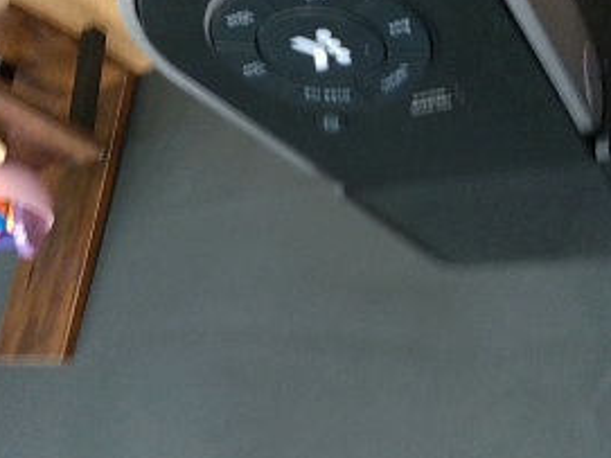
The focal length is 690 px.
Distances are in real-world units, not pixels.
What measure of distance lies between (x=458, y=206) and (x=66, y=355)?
569 millimetres

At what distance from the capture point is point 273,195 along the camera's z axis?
656mm

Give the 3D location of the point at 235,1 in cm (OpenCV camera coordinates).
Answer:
(-1.9, -6.3, 19.3)

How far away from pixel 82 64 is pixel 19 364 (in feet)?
1.14

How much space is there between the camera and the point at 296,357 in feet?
1.89

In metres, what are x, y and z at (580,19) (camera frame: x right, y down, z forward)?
(0.093, -0.070, 0.232)

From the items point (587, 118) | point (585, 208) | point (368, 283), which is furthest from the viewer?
point (368, 283)

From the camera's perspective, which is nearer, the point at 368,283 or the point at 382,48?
the point at 382,48

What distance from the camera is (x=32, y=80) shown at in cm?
89.6

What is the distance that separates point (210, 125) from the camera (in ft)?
2.46

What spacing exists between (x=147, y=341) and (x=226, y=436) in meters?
0.15

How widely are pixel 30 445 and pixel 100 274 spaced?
0.633 feet

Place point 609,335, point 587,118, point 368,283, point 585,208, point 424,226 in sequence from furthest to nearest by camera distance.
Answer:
1. point 368,283
2. point 609,335
3. point 424,226
4. point 585,208
5. point 587,118

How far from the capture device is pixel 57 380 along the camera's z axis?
752 millimetres

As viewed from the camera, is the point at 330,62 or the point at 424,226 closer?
the point at 330,62

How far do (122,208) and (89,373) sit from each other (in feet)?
0.61

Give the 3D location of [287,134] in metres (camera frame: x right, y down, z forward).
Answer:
(-0.007, -0.037, 0.269)

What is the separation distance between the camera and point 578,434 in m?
0.43

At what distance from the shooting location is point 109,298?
0.75 metres

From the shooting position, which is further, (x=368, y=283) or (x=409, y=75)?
(x=368, y=283)

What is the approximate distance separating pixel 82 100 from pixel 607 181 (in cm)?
60.0

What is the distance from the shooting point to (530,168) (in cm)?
27.3

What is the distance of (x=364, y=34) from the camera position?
0.655ft
